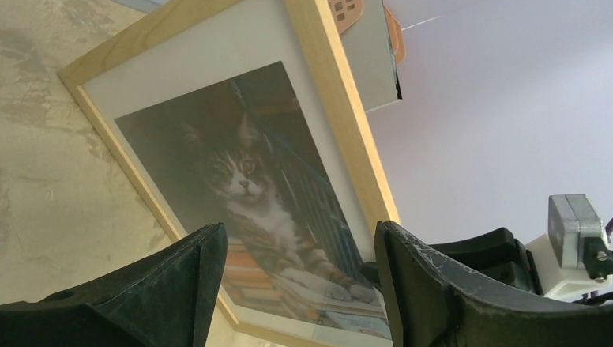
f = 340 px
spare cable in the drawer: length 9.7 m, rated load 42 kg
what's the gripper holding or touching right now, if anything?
the edge of the wooden picture frame
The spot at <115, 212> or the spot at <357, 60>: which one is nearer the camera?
The spot at <115, 212> is closer.
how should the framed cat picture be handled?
Hold it firmly by the wooden frame and avoid pressing on the front surface.
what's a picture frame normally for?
displaying a photo or artwork
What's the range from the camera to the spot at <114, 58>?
Its depth is about 31.1 centimeters.
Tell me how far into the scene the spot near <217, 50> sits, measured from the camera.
It's 24.7 centimeters away.
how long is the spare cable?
The spare cable is 9.7 m long.
